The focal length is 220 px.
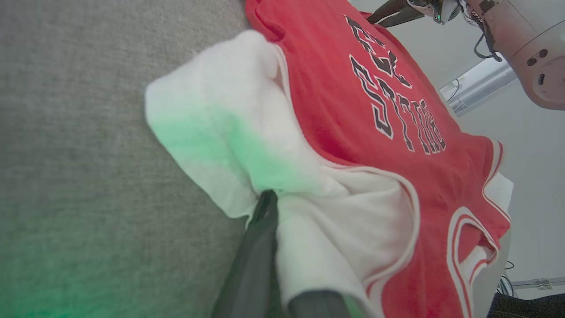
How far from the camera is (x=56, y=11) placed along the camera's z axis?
0.170 feet
